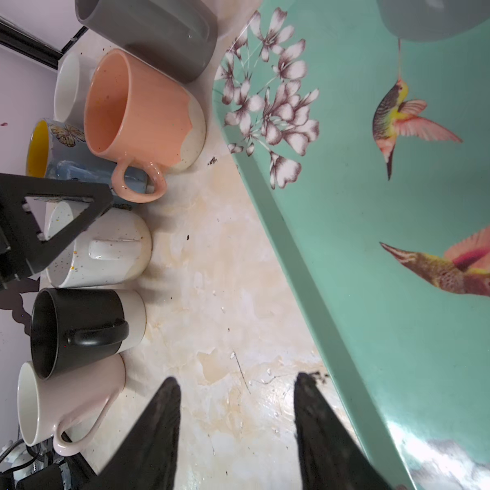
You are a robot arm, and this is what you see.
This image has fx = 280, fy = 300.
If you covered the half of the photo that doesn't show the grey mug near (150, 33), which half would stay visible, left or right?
left
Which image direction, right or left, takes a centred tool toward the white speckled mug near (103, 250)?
left
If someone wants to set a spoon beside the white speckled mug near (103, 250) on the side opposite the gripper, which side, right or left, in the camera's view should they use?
left
